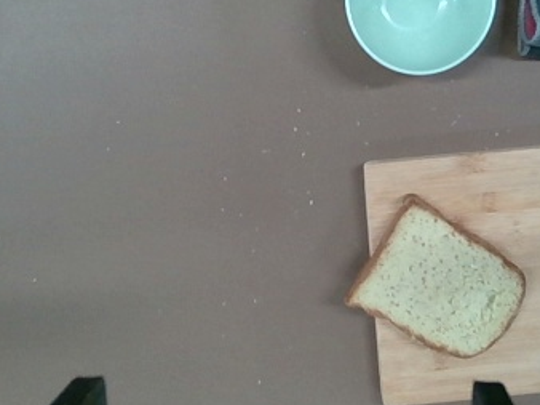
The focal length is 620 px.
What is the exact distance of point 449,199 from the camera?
546 mm

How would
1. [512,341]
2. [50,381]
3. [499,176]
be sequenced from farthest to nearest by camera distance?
[50,381] > [512,341] > [499,176]

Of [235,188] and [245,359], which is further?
[245,359]

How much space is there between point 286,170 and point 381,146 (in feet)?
0.290

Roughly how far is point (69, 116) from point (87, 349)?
22.3 cm

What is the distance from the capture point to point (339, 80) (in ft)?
1.784

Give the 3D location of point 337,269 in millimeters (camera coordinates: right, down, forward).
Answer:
(65, 63, 584)

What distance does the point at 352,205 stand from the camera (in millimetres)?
569

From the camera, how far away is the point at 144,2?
541 millimetres

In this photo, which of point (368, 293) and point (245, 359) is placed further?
point (245, 359)

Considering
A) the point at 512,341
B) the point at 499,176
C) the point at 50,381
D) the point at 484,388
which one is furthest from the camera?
the point at 50,381

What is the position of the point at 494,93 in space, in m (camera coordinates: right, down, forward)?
(0.202, -0.098, 0.535)

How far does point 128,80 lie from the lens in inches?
21.96

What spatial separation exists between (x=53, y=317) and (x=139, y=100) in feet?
0.737

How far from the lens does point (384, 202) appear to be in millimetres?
551

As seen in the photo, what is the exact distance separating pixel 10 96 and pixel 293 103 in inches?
9.87

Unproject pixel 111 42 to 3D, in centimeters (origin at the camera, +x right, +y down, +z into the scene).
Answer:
(-13.8, -14.0, 55.1)

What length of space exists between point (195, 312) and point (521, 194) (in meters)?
0.323

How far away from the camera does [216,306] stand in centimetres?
60.0

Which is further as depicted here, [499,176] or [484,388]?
[499,176]

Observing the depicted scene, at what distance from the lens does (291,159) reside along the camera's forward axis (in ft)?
1.847

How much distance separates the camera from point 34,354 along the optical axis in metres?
0.624

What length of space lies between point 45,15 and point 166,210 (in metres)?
0.200
